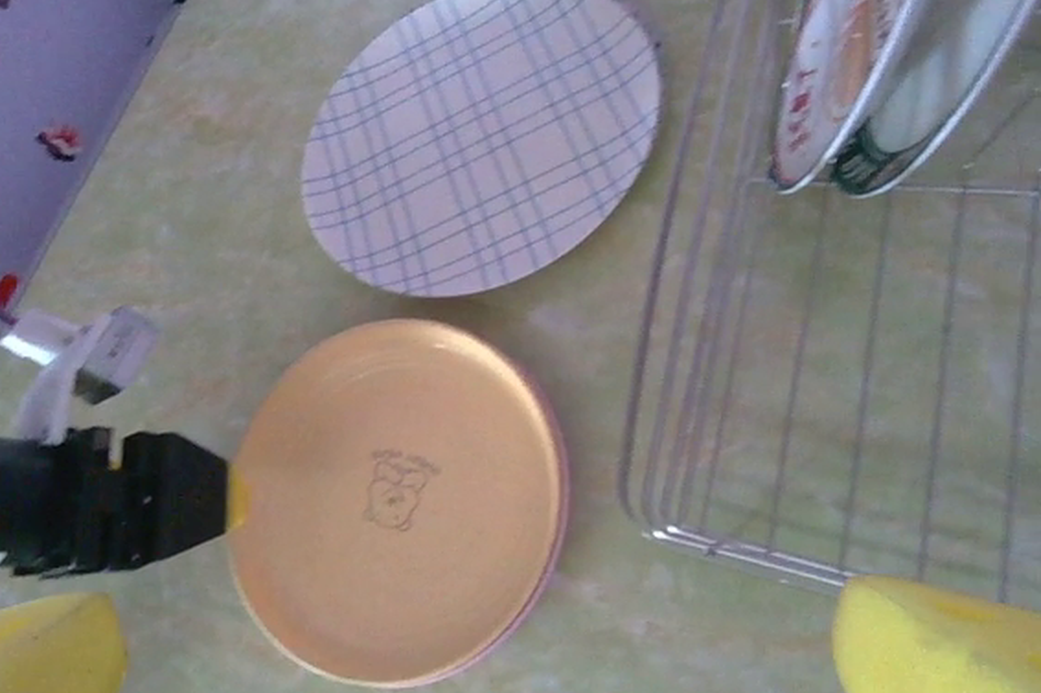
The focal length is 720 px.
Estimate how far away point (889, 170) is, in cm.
30.2
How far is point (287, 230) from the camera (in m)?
0.540
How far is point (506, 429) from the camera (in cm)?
40.3
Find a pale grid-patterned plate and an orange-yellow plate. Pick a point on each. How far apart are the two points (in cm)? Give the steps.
Pale grid-patterned plate: pixel (484, 135), depth ≈ 48.2 cm
Orange-yellow plate: pixel (403, 475), depth ≈ 43.1 cm
Offset in the image plane ≈ 22.5 cm
Depth offset = 48.2 − 43.1 = 5.1 cm
Total distance = √(offset in the image plane² + depth offset²) = √(22.5² + 5.1²) = 23.1 cm
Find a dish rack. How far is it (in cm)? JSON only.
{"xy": [835, 420], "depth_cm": 35.6}
